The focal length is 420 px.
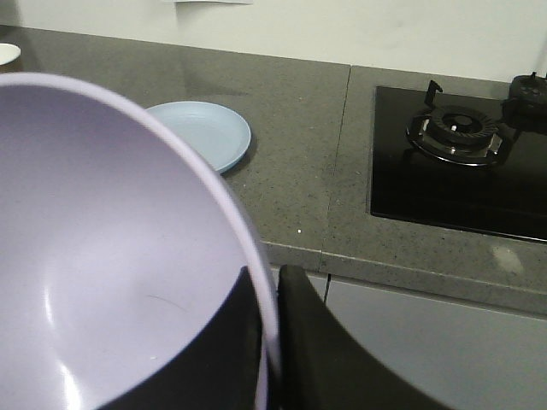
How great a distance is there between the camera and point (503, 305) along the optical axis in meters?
0.554

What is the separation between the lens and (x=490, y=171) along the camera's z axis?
0.694 metres

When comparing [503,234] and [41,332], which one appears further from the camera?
[503,234]

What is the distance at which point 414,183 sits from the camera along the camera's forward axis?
0.669m

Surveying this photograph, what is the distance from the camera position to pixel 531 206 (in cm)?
63.6

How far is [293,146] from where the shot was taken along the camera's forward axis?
742 mm

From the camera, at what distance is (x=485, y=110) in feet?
2.767

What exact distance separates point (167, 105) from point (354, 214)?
39.8cm

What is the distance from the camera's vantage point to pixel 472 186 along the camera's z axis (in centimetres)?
66.4

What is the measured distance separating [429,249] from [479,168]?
216 millimetres

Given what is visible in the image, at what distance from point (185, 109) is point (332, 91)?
12.28 inches

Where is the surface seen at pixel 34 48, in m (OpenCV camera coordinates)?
(-0.567, -0.338, 1.016)

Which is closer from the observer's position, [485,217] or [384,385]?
[384,385]

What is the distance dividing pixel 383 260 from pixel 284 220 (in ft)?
0.476

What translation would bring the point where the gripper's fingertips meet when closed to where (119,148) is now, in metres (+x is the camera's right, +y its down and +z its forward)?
(-0.051, -0.044, 0.019)

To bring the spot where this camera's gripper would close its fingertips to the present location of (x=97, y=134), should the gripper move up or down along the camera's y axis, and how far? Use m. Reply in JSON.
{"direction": "up", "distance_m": 0.048}

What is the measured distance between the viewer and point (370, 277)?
57.0 cm

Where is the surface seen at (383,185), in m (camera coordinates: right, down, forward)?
(0.171, -0.007, 0.663)

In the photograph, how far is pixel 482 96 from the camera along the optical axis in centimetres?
89.2

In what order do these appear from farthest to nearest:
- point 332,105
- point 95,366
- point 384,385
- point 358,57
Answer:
point 358,57 > point 332,105 > point 95,366 > point 384,385

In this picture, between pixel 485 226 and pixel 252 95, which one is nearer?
pixel 485 226

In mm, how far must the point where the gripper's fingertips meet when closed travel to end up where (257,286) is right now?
22

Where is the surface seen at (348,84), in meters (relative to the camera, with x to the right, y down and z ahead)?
(0.162, -0.231, 0.923)

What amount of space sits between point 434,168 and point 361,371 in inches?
26.73

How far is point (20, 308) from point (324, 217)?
482mm

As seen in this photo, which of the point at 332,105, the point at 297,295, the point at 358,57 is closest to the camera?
the point at 297,295

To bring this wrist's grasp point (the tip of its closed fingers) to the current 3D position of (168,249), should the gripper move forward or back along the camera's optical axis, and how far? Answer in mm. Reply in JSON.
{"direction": "forward", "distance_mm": 34}
